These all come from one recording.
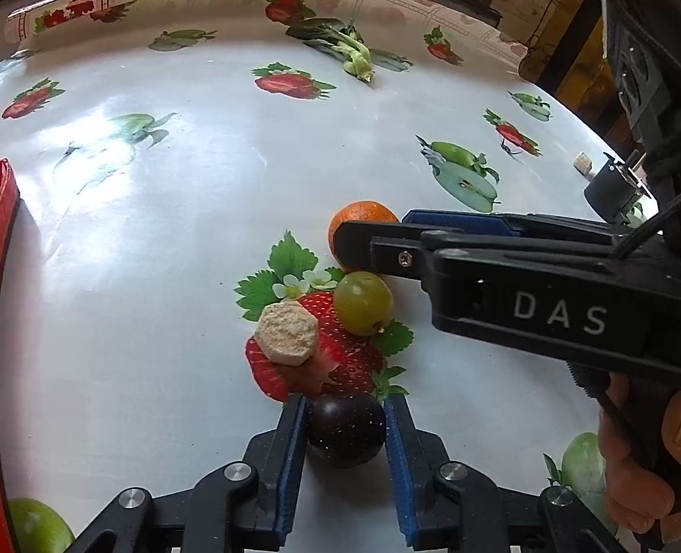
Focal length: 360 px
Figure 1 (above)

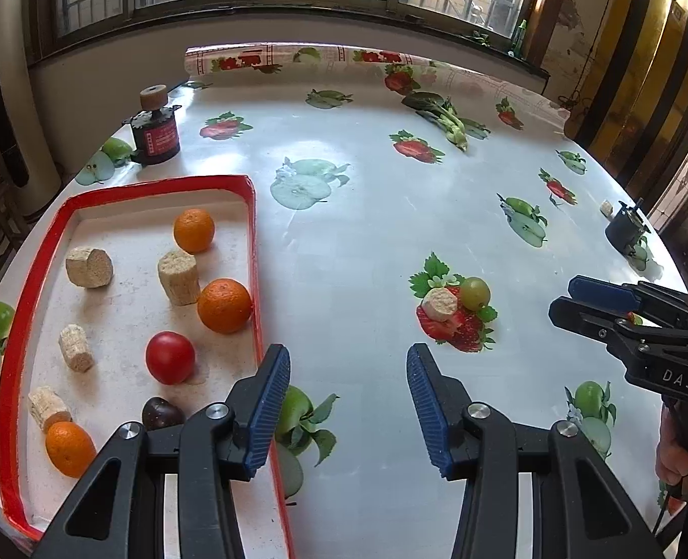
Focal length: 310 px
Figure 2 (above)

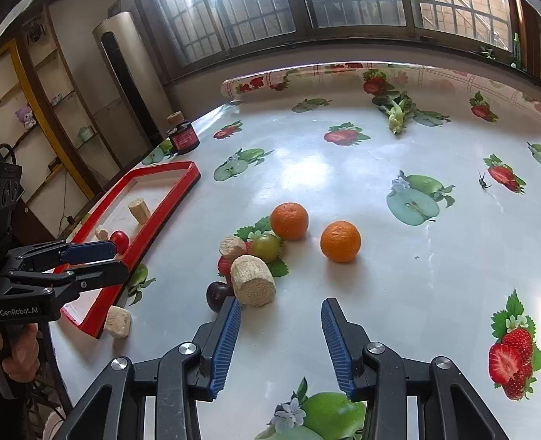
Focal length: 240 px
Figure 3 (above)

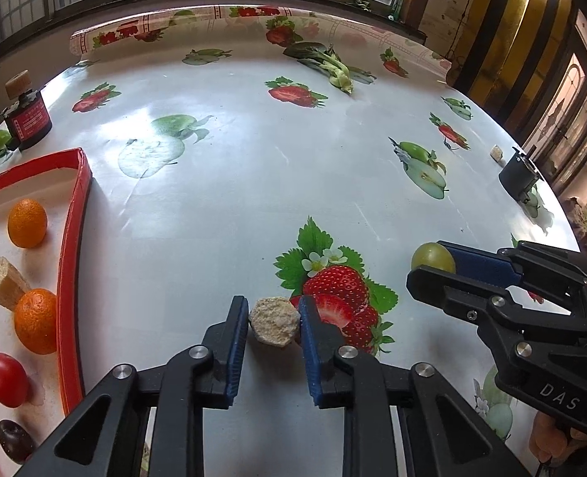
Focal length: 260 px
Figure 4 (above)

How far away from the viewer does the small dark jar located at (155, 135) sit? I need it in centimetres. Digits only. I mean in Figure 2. 28.2
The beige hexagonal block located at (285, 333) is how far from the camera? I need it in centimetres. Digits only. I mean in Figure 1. 12.9
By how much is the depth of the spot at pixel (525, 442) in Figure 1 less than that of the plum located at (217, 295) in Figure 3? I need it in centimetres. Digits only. 4.1
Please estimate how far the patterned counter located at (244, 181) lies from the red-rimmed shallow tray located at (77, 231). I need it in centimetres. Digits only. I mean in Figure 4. 12.4
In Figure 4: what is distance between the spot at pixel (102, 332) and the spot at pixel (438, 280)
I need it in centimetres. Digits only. 17.6
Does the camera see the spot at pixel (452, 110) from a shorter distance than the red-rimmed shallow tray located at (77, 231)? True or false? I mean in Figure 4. false
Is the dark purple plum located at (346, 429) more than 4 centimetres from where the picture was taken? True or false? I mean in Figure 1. true
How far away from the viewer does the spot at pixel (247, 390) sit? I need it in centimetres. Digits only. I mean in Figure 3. 14.1
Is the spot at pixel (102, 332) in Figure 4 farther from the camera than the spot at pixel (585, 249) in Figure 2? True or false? false
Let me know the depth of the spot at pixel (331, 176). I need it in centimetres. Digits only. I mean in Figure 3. 28.8
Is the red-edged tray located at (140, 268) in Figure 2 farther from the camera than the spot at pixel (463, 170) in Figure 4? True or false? false
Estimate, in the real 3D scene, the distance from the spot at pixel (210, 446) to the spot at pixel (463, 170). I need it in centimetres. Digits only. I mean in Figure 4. 38.1
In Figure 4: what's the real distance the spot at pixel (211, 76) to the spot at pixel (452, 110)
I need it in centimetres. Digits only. 48.1
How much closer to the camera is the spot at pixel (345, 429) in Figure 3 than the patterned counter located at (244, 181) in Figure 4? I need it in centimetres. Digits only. 8.0
